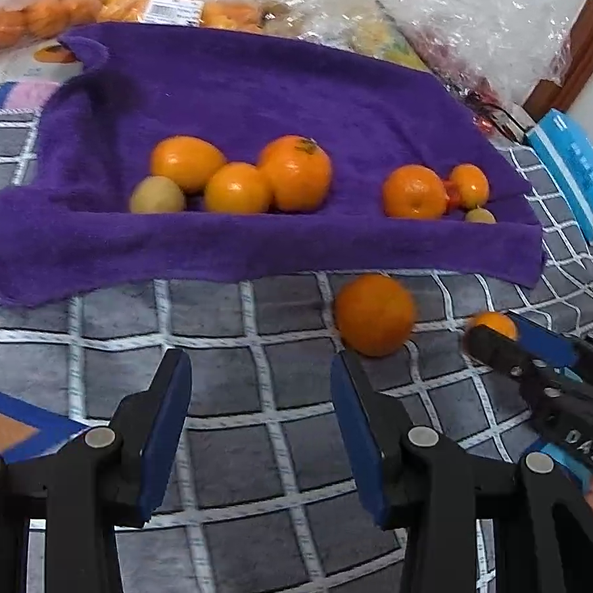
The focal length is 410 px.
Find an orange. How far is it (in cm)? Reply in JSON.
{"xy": [374, 313], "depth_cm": 18.4}
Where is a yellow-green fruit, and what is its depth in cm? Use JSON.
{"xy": [155, 194], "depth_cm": 18.7}
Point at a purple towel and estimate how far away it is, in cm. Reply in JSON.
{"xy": [64, 236], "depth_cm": 15.5}
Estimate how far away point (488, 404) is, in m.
0.198
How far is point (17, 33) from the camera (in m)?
0.276
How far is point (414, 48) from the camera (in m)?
0.368
